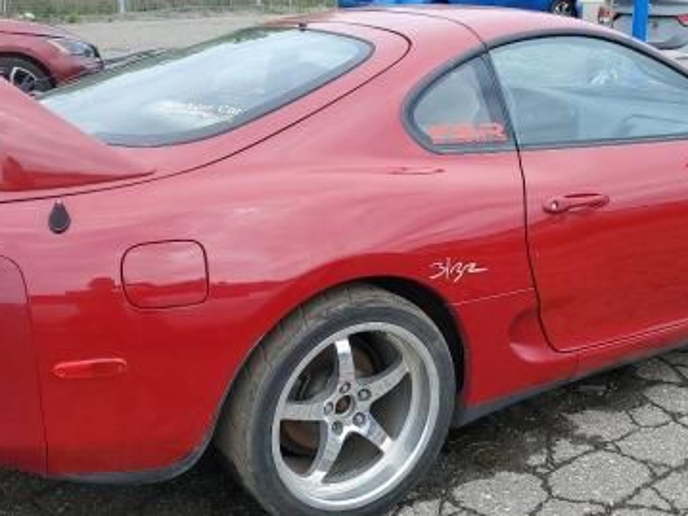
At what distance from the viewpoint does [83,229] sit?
233 cm

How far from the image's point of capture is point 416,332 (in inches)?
108

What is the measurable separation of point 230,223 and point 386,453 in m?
0.87

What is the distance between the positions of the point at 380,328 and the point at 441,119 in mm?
670

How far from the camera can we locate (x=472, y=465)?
3.15 metres

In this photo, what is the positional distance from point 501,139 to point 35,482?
5.64ft

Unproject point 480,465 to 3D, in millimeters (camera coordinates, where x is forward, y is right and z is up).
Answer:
(3153, 426, -647)

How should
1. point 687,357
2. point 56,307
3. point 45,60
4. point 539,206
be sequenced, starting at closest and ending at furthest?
point 56,307 → point 539,206 → point 687,357 → point 45,60

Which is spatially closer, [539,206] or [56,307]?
[56,307]

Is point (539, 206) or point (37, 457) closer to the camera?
point (37, 457)

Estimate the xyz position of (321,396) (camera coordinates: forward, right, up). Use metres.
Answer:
(2.76, -0.06, -0.37)

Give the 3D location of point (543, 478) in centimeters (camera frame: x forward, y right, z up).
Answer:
(306, 61, -67)

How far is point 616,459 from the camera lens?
10.4ft

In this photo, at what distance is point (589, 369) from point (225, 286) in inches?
54.3

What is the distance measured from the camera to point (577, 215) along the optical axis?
9.93 ft

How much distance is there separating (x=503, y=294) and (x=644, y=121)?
94cm

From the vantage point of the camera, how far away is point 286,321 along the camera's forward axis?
2561 mm

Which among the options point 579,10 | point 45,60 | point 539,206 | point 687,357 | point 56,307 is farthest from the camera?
point 579,10

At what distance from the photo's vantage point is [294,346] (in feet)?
8.33

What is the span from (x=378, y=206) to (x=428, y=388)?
21.9 inches

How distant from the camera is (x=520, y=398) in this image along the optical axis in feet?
10.2

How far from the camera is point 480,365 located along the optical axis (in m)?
2.93

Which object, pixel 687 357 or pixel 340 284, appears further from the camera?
pixel 687 357
